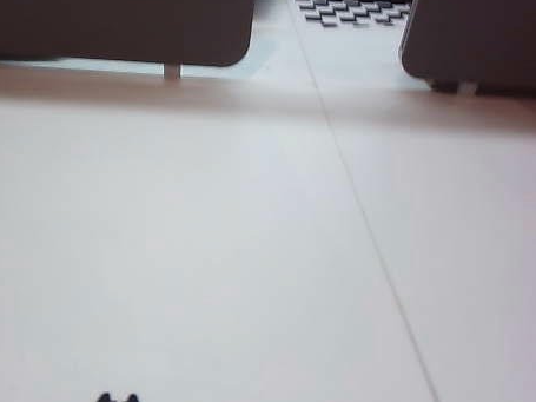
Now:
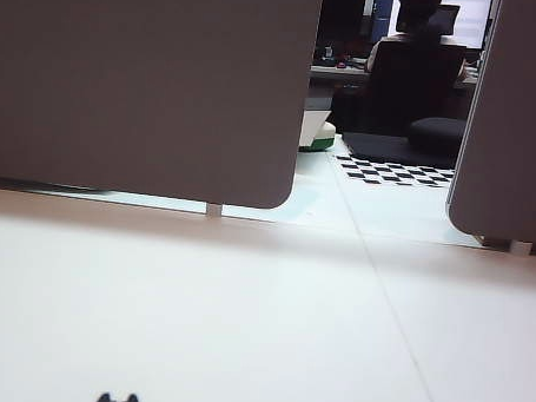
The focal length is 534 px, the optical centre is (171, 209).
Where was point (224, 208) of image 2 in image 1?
[182, 68]
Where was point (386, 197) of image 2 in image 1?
[343, 41]
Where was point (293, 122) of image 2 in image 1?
out of view
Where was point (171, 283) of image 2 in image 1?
[137, 157]
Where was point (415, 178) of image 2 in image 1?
[371, 17]
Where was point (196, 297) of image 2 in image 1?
[163, 169]
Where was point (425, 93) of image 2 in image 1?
out of view
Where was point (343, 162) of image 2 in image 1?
[301, 2]
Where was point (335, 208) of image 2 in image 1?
[293, 59]
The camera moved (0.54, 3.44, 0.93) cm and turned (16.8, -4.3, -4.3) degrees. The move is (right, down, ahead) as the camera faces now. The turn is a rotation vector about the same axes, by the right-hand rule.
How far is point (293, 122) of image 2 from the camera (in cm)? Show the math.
Match in image 1: out of view, so can't triangulate
Depth by eye ≈ 69.0 cm
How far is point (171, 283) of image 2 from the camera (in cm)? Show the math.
Match in image 1: (137, 157)
Lens distortion: small
With the camera's turn undone = (137, 157) rotated by (-16.8, 4.3, 4.3) degrees = (175, 314)
Shift in y = 314 - 283 = 31 px
Pixels from centre = 314 - 209 = 105 px
Depth = (focal length × move down - pixels from centre × move ahead) / shift = (534 × 3.44 - 105 × 0.93) / 31 = (1836.96 - 97.65) / 31 = 1739.31 / 31 = 56.1 cm
